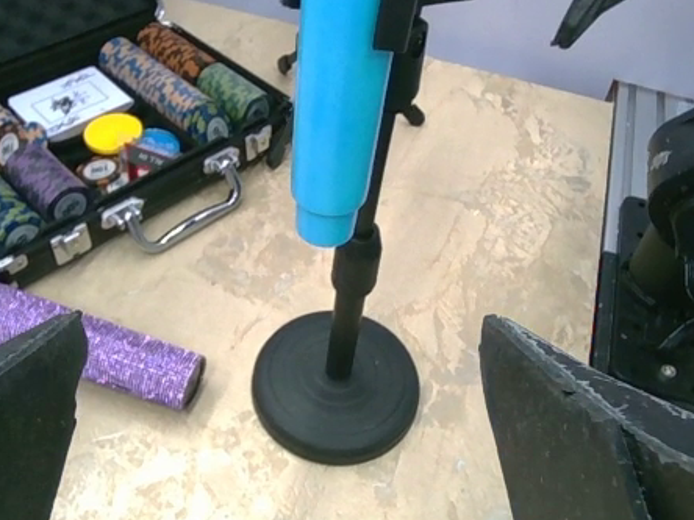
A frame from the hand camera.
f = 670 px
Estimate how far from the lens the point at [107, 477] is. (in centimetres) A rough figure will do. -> It's roughly 40 centimetres from the lens.
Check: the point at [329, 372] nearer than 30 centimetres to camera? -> no
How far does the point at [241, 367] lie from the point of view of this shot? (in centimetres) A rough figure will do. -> I'd estimate 46 centimetres.
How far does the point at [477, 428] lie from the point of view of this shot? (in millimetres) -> Estimated at 443 millimetres.
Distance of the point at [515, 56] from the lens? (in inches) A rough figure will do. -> The point at [515, 56] sits about 30 inches away.
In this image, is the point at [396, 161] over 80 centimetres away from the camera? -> no
